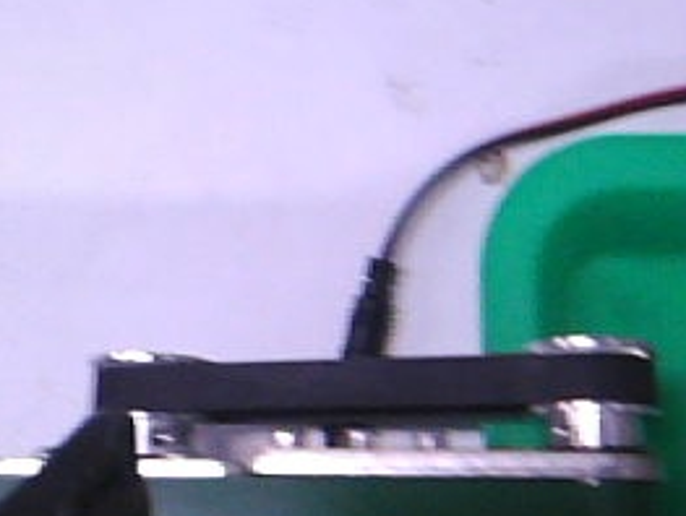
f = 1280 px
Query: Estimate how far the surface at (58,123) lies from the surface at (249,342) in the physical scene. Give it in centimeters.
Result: 8 cm
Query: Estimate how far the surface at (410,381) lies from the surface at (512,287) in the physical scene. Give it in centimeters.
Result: 4 cm
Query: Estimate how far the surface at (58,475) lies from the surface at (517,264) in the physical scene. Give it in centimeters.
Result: 20 cm
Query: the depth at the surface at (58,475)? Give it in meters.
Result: 0.10 m
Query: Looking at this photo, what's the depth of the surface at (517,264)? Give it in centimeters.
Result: 29 cm
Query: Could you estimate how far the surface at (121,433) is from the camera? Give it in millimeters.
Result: 108 mm
